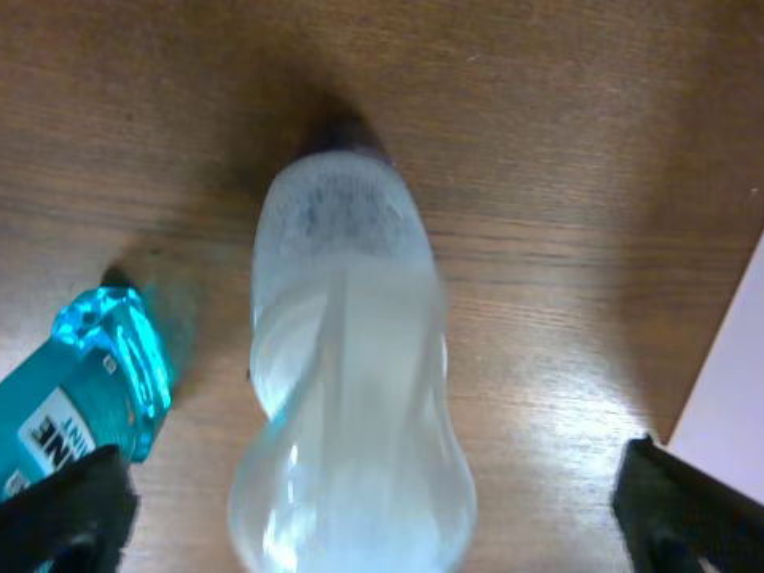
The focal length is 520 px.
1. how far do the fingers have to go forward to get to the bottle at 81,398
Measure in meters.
0.069 m
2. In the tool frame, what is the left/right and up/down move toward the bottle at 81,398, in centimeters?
left 10.0 cm / down 3.9 cm
